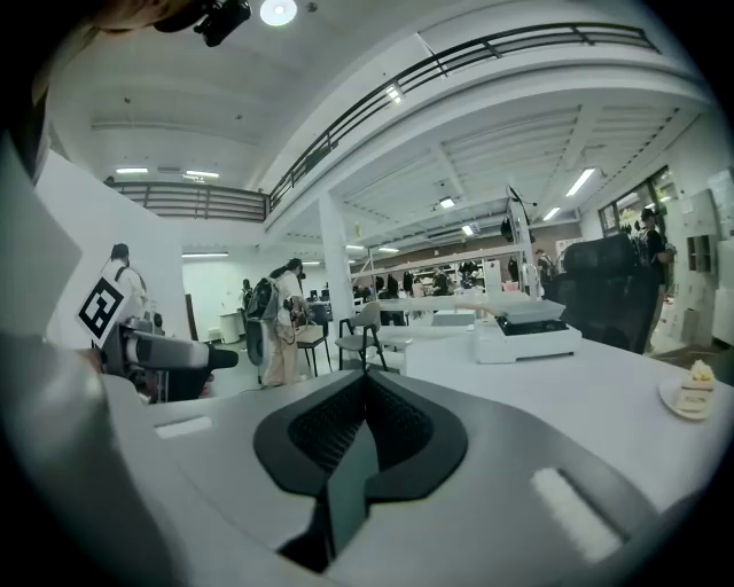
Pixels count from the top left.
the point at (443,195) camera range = 3.121 metres
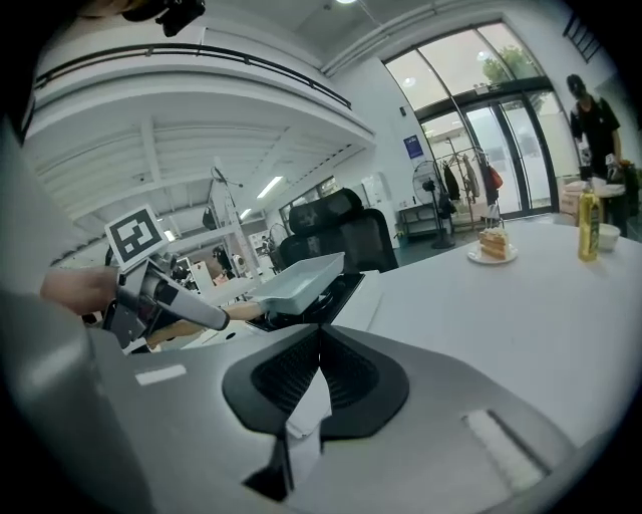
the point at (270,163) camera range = 2.592 metres
